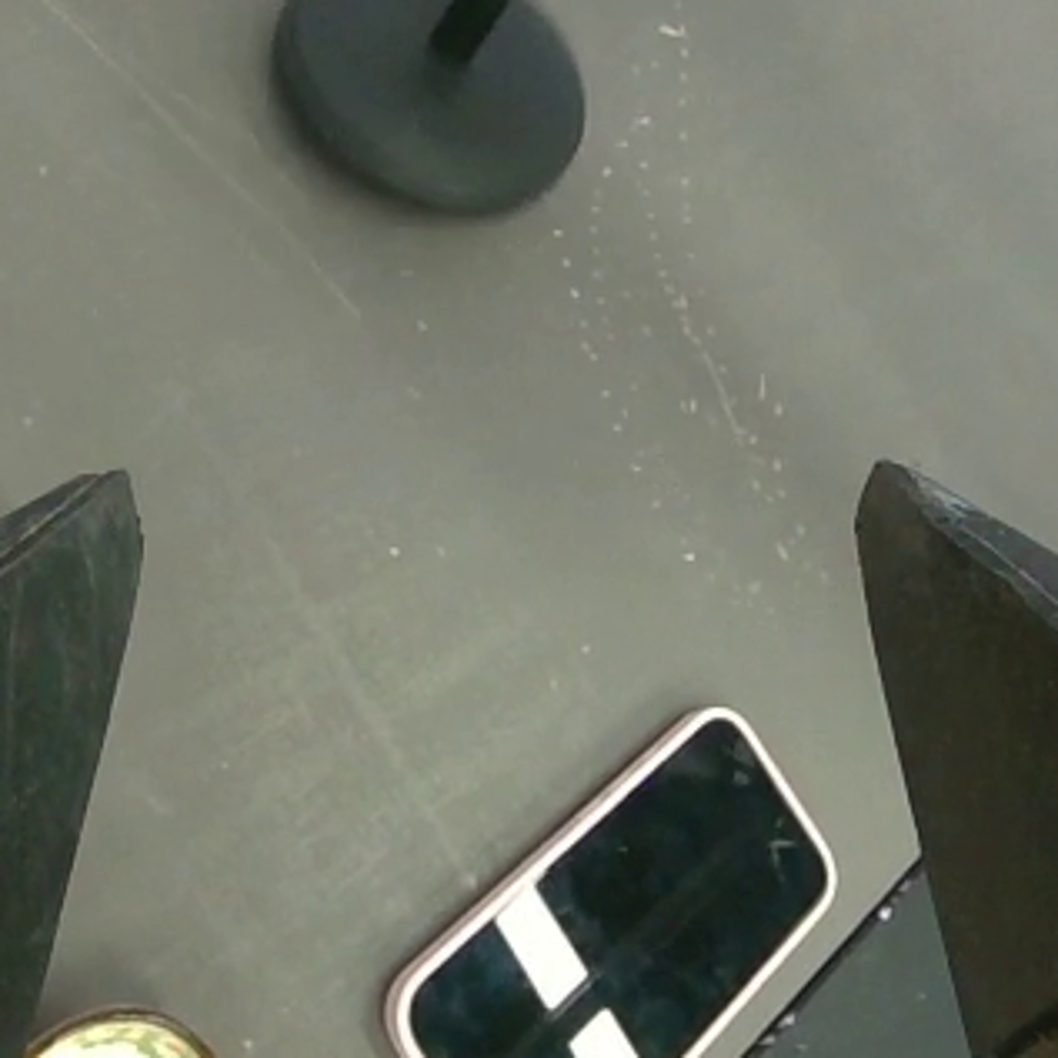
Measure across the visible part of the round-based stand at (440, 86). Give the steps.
True size ≈ 11.3 cm
Opposite edges: (285, 8), (574, 153)
Size in the image = √((574 - 285)² + (153 - 8)²) = 323 px
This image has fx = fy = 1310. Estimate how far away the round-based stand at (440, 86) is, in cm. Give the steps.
Depth = focal length · true size / size in the image = 1310 · 11.3 / 323 = 45.8 cm
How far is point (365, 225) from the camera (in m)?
0.45
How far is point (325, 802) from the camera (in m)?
0.38
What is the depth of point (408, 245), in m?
0.45
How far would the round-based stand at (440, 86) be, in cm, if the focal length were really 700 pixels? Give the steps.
Depth = focal length · true size / size in the image = 700 · 11.3 / 323 = 24.5 cm
